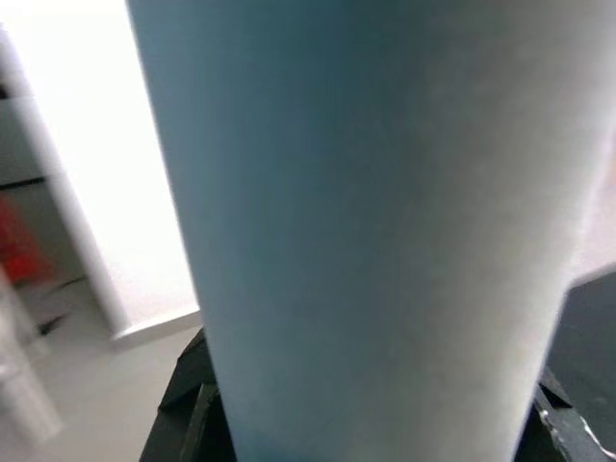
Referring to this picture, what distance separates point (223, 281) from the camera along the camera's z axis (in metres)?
0.052

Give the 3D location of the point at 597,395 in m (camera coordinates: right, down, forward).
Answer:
(0.203, 0.120, 0.276)

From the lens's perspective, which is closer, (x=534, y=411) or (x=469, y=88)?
(x=469, y=88)

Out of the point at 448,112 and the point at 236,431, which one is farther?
the point at 236,431

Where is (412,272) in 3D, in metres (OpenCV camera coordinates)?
(0.012, 0.005, 0.045)

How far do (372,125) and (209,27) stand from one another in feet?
0.061

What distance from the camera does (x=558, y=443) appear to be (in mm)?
60

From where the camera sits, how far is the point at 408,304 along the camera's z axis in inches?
1.85

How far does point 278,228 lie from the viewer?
4.5 centimetres

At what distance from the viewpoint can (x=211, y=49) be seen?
0.129 feet

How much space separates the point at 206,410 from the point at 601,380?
1.083 feet

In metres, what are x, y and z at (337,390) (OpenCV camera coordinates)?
(0.004, 0.023, 0.054)

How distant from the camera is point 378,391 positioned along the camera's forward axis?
53 mm

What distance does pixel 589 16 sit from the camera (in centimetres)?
3.7

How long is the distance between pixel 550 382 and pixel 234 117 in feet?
0.222

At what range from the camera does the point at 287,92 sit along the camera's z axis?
0.126 ft

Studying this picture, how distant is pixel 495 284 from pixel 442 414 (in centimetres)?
2.2

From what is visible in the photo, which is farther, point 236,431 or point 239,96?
point 236,431

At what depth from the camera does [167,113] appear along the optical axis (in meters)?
0.045

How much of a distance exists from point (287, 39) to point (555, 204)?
0.114 feet
